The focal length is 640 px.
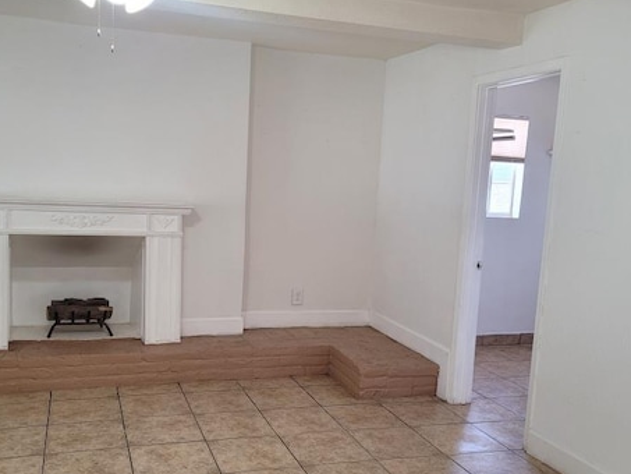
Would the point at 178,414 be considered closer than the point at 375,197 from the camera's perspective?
Yes

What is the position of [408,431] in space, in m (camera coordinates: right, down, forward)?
(0.55, 1.14, 3.71)

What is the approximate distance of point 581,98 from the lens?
3261mm

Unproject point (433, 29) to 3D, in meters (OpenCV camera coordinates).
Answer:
(0.65, -1.13, 3.59)

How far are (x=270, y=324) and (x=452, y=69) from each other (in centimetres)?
237

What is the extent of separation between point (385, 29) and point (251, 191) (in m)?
1.89

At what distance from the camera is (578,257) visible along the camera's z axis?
3.23m

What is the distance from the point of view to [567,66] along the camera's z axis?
11.0ft

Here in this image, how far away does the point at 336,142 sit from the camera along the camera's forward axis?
5264 mm

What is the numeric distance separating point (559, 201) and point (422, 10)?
1264 mm

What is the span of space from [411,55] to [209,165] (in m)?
1.73

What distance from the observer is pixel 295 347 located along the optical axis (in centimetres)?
462

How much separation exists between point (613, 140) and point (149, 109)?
3.06 m

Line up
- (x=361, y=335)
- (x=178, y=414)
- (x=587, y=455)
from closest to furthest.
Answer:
(x=587, y=455) → (x=178, y=414) → (x=361, y=335)

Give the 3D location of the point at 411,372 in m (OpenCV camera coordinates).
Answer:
(0.65, 0.92, 4.31)

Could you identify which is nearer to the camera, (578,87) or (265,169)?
(578,87)

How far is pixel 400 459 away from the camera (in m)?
3.32

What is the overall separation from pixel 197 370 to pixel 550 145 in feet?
12.2

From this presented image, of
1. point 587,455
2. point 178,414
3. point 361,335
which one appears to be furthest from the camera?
point 361,335

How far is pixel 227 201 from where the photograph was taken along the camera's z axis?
484 cm

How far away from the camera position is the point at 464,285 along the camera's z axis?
4.14 m

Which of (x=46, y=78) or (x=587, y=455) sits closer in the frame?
(x=587, y=455)

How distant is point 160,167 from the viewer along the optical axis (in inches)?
185
